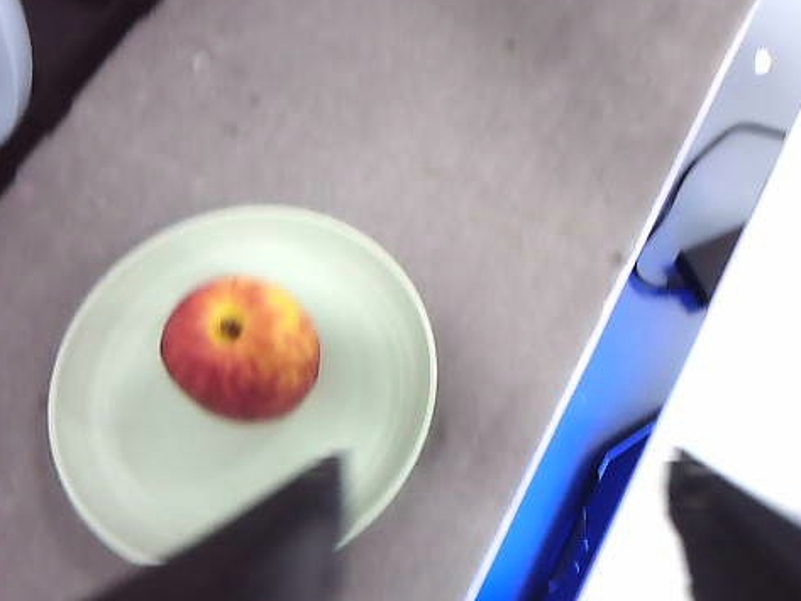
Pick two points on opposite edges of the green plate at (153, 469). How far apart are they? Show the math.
True size ~ 19.9 cm
Edge pixels: (49, 401), (435, 359)
Size in the image = sqrt((435 - 49)**2 + (401 - 359)**2) = 388 px
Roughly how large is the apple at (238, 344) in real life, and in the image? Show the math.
True size ~ 7.6 cm
Edge pixels: (183, 298), (302, 398)
Size in the image = sqrt((302 - 183)**2 + (398 - 298)**2) = 155 px
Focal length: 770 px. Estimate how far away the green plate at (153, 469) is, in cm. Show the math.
Depth = focal length * true size / size in the image = 770 * 19.9 / 388 = 39.5 cm
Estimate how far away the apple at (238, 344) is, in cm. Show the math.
Depth = focal length * true size / size in the image = 770 * 7.6 / 155 = 37.8 cm
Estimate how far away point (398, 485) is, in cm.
39.4
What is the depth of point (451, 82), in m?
0.489
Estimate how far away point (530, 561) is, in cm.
114.4
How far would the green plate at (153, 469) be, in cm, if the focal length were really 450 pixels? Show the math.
Depth = focal length * true size / size in the image = 450 * 19.9 / 388 = 23.1 cm
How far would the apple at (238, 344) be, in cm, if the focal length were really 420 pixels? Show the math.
Depth = focal length * true size / size in the image = 420 * 7.6 / 155 = 20.6 cm
